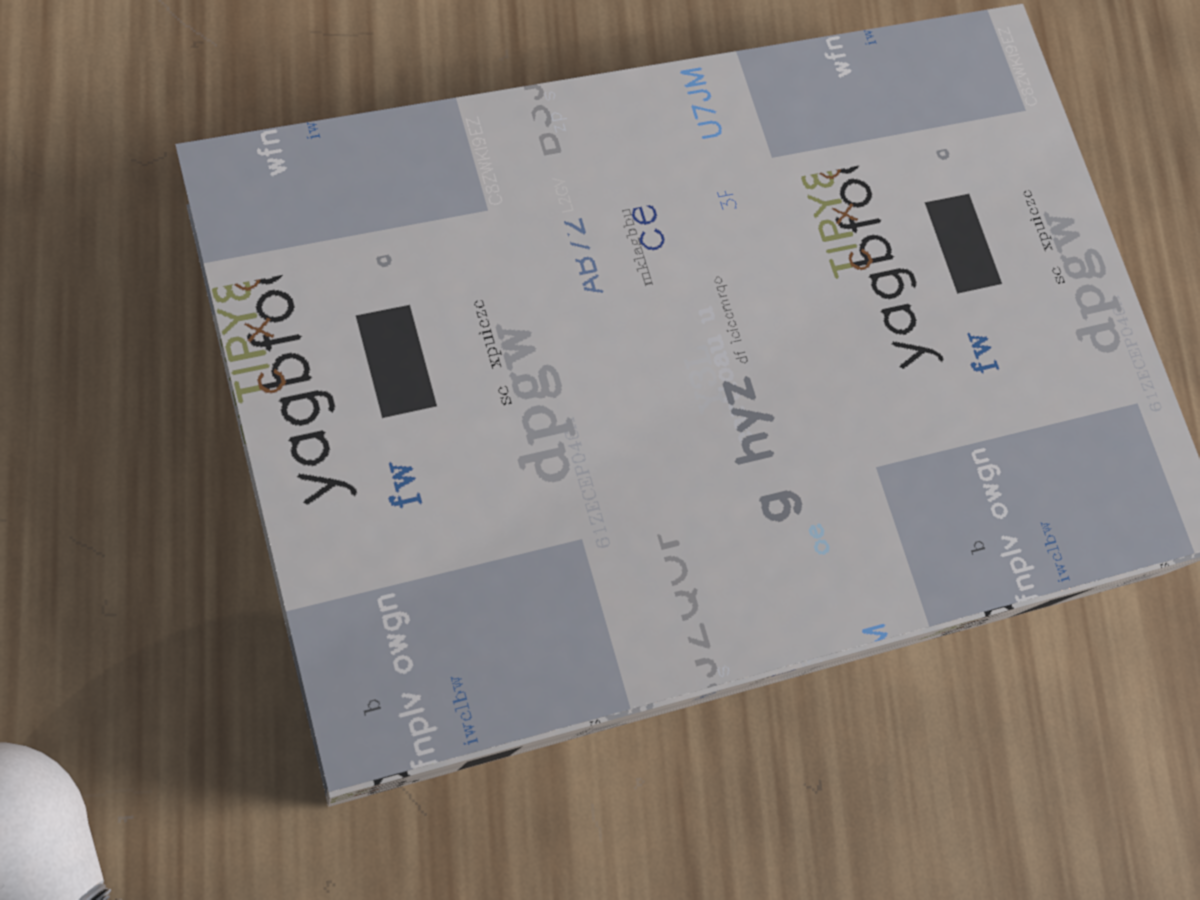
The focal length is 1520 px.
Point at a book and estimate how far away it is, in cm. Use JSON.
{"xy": [678, 384], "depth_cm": 32.0}
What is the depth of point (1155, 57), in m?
0.404
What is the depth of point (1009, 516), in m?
0.326
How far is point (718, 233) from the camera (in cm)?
33.2
